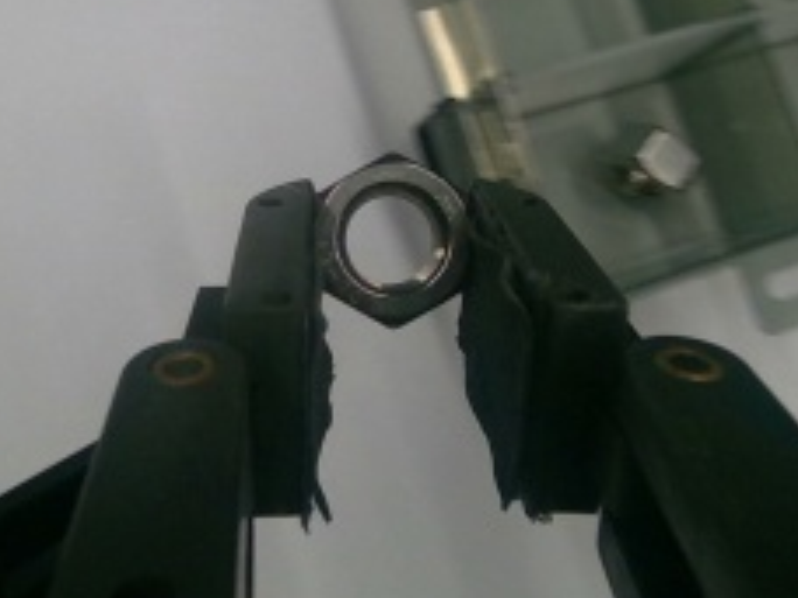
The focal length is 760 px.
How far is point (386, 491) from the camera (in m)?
0.185
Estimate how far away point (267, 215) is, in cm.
9.4
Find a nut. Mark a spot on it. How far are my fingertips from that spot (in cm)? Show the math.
Where the fingertips would meet: pixel (387, 239), depth ≈ 11.2 cm
Nut: pixel (393, 180), depth ≈ 10.3 cm
Ahead = object depth − fingertip depth = 10.3 − 11.2 = -0.9 cm
Right of the fingertips ≈ 0.0 cm
Down from the fingertips ≈ -0.9 cm
Distance = √(ahead² + right² + down²) = √((-0.9)² + 0.0² + (-0.9)²) = 1.3 cm
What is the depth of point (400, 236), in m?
0.195
